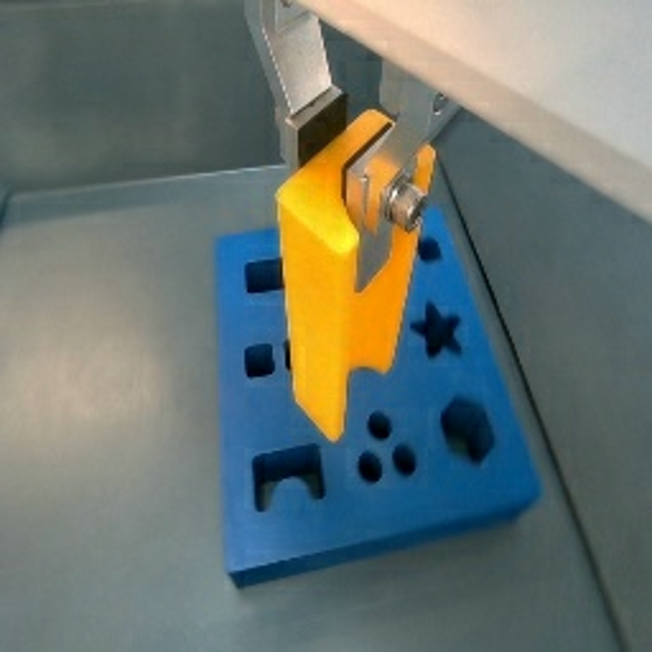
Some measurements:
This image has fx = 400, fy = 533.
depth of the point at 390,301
Roughly 17.0cm from the viewpoint.
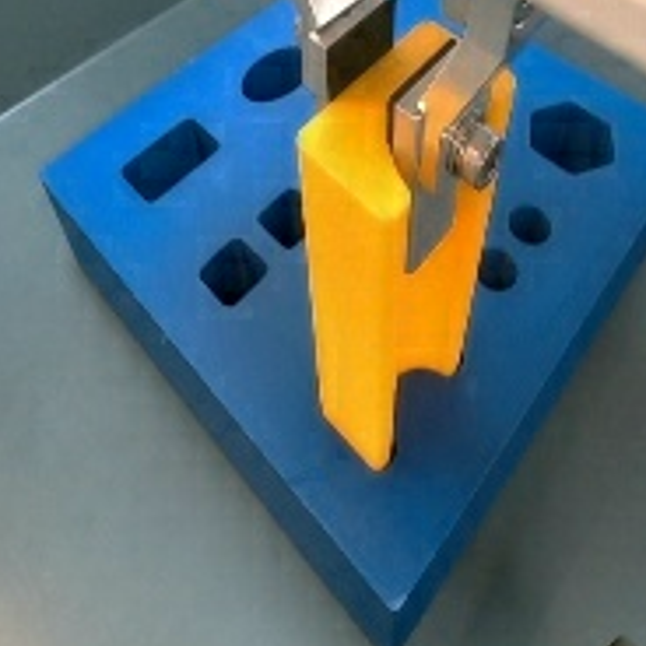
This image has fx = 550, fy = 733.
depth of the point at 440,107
Roughly 10.7cm from the viewpoint.
